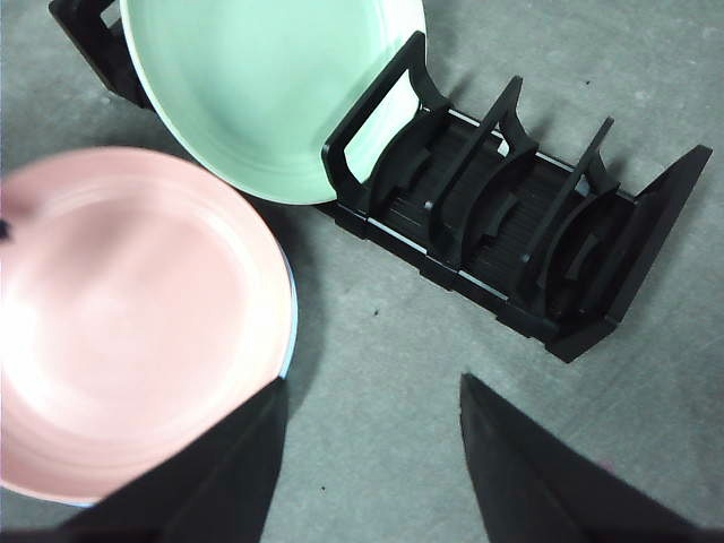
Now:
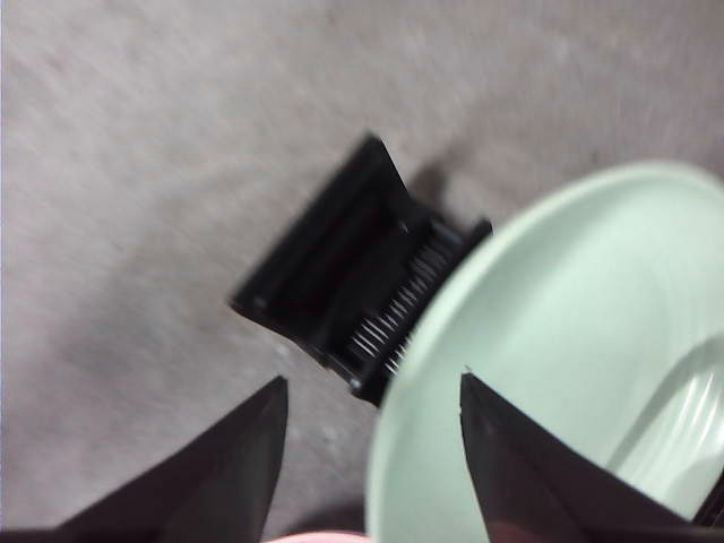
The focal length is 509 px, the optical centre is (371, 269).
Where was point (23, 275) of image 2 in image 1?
out of view
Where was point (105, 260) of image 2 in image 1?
out of view
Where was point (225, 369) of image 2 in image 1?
[57, 117]
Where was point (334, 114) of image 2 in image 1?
out of view
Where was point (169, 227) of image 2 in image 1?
[15, 28]
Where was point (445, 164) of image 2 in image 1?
out of view
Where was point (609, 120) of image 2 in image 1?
out of view
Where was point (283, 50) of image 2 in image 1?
out of view
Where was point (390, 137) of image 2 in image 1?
out of view
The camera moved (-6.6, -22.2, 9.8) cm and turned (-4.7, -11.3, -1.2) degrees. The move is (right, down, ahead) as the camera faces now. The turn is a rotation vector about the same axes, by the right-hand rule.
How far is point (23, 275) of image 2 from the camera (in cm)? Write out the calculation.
In image 1: out of view, so can't triangulate
Estimated depth: about 39.2 cm
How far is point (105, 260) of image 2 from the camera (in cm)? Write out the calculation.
In image 1: out of view, so can't triangulate
Estimated depth: about 37.8 cm
